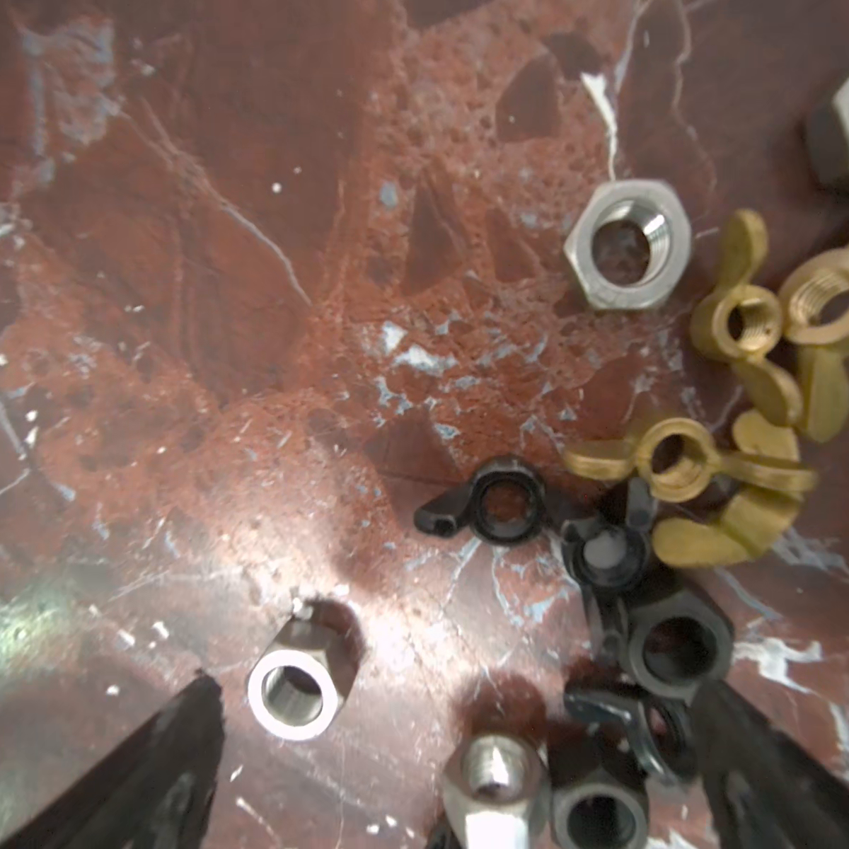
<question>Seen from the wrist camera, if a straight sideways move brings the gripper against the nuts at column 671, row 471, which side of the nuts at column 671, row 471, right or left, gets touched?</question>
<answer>left</answer>
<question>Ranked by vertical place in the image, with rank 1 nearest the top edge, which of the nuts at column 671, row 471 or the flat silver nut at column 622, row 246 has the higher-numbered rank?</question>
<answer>the nuts</answer>
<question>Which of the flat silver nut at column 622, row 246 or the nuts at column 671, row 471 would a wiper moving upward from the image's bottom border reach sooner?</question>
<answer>the nuts</answer>
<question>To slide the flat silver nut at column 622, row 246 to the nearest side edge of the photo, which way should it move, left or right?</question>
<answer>right</answer>
